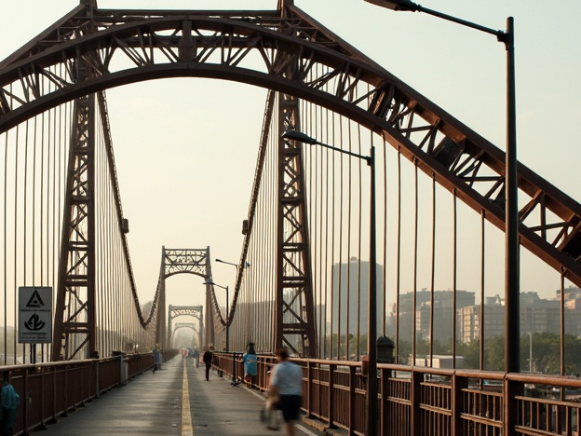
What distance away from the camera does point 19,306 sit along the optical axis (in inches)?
828

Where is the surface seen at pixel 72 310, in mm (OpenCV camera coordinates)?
(-8554, 3618, 36955)

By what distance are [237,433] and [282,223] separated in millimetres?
24705

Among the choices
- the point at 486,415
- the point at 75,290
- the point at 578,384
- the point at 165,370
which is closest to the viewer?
the point at 578,384

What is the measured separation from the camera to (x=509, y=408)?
8.19 meters

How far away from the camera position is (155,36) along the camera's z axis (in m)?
26.7

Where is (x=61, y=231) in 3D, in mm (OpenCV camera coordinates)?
(-8974, 508, 37148)

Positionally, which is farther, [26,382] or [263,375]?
[263,375]

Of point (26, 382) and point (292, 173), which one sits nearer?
point (26, 382)

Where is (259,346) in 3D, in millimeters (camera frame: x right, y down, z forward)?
(-1980, 8154, 60982)

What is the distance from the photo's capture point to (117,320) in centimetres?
6486

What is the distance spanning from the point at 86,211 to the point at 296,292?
962 cm

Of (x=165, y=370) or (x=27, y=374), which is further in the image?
(x=165, y=370)

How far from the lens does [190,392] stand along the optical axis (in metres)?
33.7

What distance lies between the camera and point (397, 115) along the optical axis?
25328 mm

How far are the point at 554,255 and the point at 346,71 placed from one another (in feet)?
24.8

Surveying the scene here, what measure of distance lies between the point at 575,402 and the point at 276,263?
3417cm

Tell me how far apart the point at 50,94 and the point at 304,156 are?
2518 centimetres

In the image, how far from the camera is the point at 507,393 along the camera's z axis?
8.26 meters

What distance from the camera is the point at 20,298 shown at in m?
21.1

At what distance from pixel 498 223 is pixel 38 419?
11.9 meters

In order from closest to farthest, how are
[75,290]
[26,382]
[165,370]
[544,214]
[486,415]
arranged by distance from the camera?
[486,415] < [26,382] < [544,214] < [75,290] < [165,370]

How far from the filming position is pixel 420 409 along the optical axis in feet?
37.3
